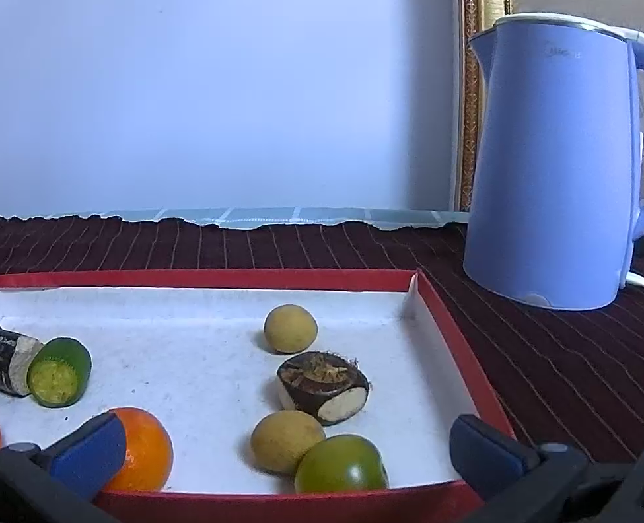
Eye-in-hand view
What distance separates the point at (x=266, y=158) from the point at (x=99, y=408)? I need it in inches.
27.3 inches

The point at (x=99, y=408) — depth? I need it in inches.
9.2 inches

Please tell me the depth of the point at (x=126, y=492) as seen from the camera. I need it in inches.
5.7 inches

Estimate the camera's range to the point at (x=266, y=158). I need it in inches.
34.4 inches

